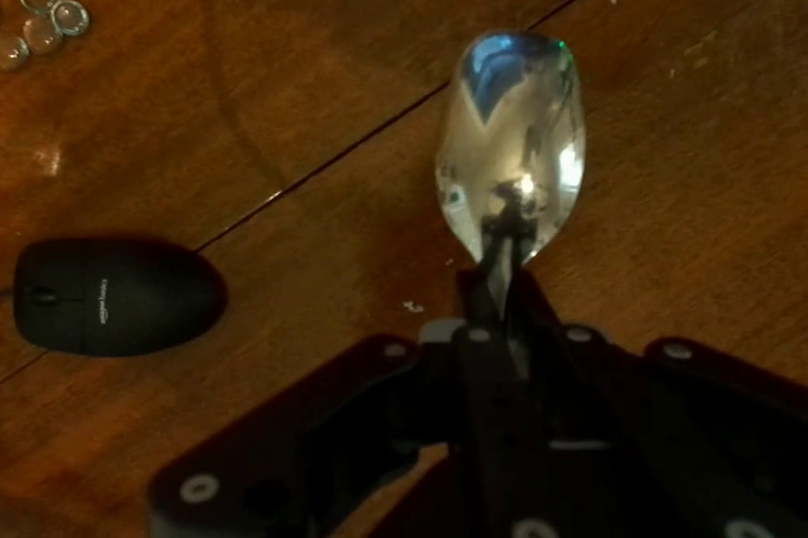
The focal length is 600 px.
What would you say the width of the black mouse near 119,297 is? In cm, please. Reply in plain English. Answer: The true width of the black mouse near 119,297 is 6.1 cm.
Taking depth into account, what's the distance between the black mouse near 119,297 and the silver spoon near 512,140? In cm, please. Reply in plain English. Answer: The Euclidean distance from the black mouse near 119,297 to the silver spoon near 512,140 measures 21.9 cm.
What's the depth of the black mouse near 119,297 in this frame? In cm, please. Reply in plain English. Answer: Seen from the camera, the black mouse near 119,297 lies at a depth of 29.2 cm.
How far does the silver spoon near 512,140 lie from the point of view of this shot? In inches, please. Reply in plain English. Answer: The silver spoon near 512,140 has a depth from the camera of 6.1 in.
